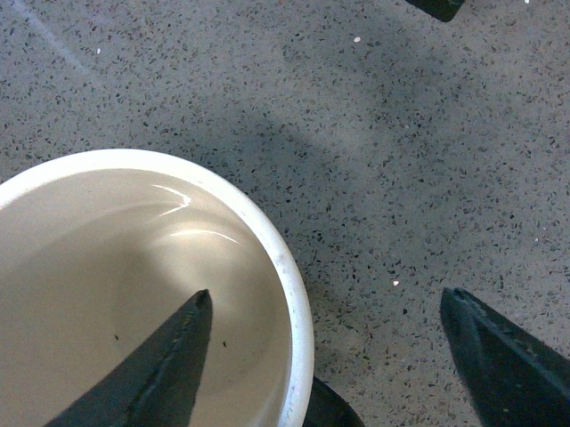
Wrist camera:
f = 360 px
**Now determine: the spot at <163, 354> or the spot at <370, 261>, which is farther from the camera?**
the spot at <370, 261>

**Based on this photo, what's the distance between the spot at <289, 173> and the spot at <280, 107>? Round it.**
~4cm

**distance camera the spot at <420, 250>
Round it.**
~18cm

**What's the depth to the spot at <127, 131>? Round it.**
~19cm

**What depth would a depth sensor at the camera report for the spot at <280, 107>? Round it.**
~19cm

